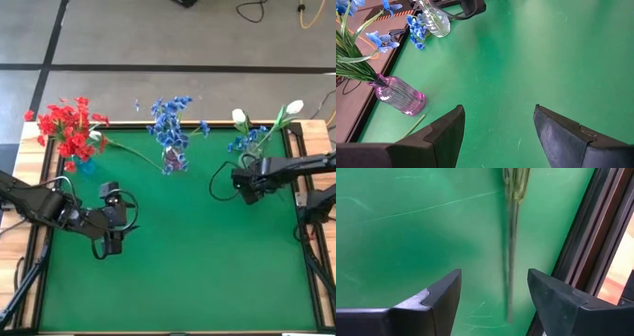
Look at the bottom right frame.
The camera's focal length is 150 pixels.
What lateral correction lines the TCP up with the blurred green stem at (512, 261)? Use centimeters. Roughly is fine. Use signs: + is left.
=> -2
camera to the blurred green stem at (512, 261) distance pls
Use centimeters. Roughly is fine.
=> 16
